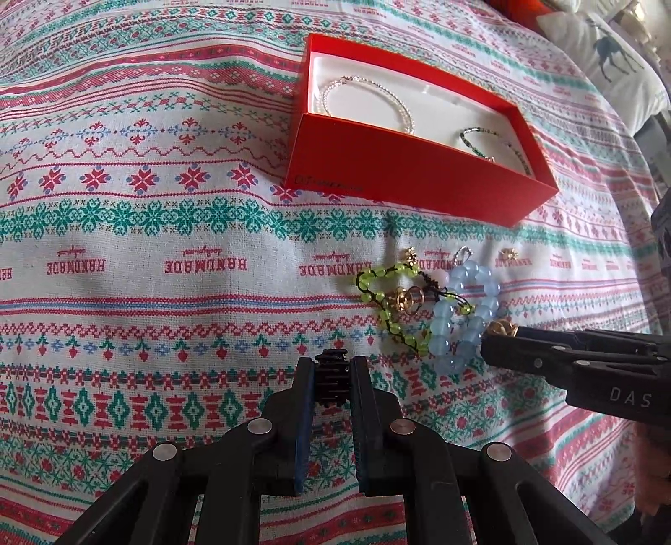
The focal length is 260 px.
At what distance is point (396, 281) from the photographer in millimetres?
176

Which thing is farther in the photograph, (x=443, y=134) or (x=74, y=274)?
(x=443, y=134)

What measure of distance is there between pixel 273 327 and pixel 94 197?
0.12 metres

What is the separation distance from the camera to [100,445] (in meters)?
0.10

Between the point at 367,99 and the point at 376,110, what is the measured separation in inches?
0.43

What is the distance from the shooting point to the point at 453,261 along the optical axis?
0.19m

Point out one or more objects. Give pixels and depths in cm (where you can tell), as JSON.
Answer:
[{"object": "red box", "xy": [403, 185], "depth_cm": 17.5}, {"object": "blue bead bracelet", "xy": [470, 320]}, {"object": "patterned cloth", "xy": [168, 252], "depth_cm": 13.6}, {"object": "dark green bead bracelet", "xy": [482, 145]}, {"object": "pearl bracelet", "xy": [369, 101]}, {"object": "lime green bead bracelet", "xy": [390, 302]}]

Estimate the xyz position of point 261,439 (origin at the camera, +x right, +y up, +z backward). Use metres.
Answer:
(-0.018, -0.039, -0.067)

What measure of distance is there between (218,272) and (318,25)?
0.25 metres

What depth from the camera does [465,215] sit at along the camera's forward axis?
20.6cm

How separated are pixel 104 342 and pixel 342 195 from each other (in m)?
0.16

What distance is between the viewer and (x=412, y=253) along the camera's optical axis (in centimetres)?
18.1

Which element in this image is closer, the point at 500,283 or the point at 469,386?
the point at 469,386

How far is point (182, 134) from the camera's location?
5.85 inches

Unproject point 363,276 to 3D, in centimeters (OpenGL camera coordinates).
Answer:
(1.6, 0.3, -17.1)

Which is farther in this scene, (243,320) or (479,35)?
(479,35)

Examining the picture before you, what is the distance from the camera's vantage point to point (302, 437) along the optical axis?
0.239ft

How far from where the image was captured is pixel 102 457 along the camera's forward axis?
96 millimetres
